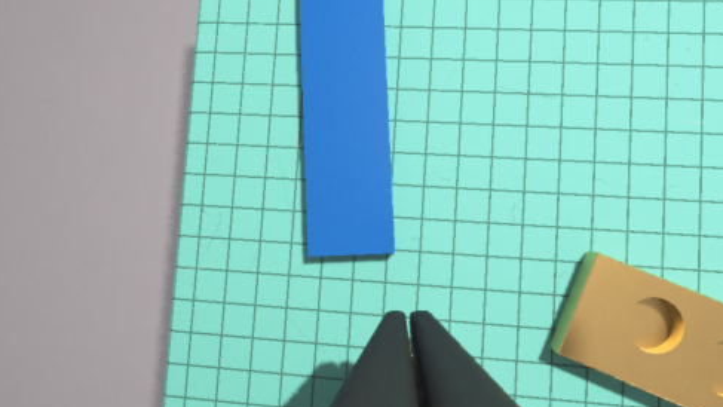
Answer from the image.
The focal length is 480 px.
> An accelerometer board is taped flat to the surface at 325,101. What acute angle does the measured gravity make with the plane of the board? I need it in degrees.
90 deg
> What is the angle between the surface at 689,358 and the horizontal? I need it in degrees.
0 deg
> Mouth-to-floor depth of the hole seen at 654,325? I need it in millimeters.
7 mm
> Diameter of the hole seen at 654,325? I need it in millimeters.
18 mm
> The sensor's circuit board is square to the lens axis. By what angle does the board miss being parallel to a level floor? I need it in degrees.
8 deg
